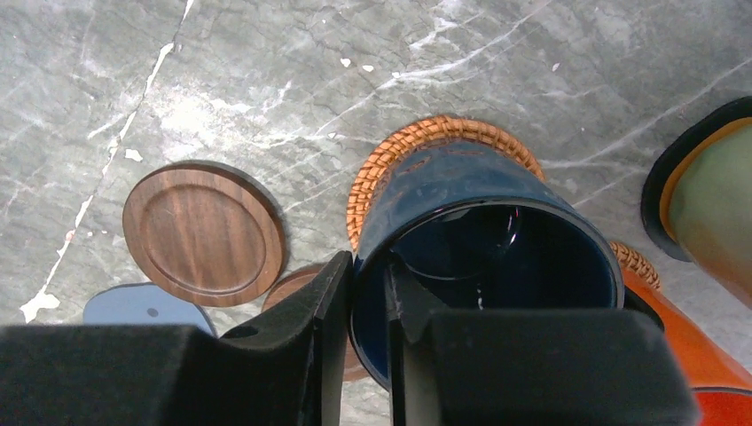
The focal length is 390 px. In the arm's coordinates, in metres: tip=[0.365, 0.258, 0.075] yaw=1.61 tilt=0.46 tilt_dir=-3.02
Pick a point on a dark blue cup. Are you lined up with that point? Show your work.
Dark blue cup: pixel (497, 246)
Spot straight below the gripper: (368, 259)
Error right in the picture ≈ 0.061 m
Error up in the picture ≈ -0.018 m (measured parallel to the ground, though from here the point appears above the landing spot)
Picture right, in the arm's axes = (cos(yaw), sin(yaw)) = (cos(1.61), sin(1.61)) = (-0.039, 0.999)
Picture up, in the arm's axes = (-sin(yaw), cos(yaw)) = (-0.999, -0.039)
Move = error right × picture right + error up × picture up = 0.061 × (-0.039, 0.999) + (-0.018) × (-0.999, -0.039) = (0.016, 0.062) m
Target = tip + move = (0.365, 0.258) + (0.016, 0.062) = (0.381, 0.320) m
Distance to move = √(0.016² + 0.062²) = 0.064 m
Lined up (within 0.02 m)? 0.064 ≥ 0.02, so no
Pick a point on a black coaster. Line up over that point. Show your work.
Black coaster: pixel (734, 111)
Spot straight below the gripper: (368, 259)
Error right in the picture ≈ 0.172 m
Error up in the picture ≈ 0.047 m
Picture right, in the arm's axes = (cos(yaw), sin(yaw)) = (cos(1.61), sin(1.61)) = (-0.039, 0.999)
Picture up, in the arm's axes = (-sin(yaw), cos(yaw)) = (-0.999, -0.039)
Move = error right × picture right + error up × picture up = 0.172 × (-0.039, 0.999) + 0.047 × (-0.999, -0.039) = (-0.054, 0.170) m
Target = tip + move = (0.365, 0.258) + (-0.054, 0.170) = (0.311, 0.428) m
Distance to move = √((-0.054)² + 0.170²) = 0.178 m
Already lined up (within 0.02 m)? 0.178 ≥ 0.02, so no
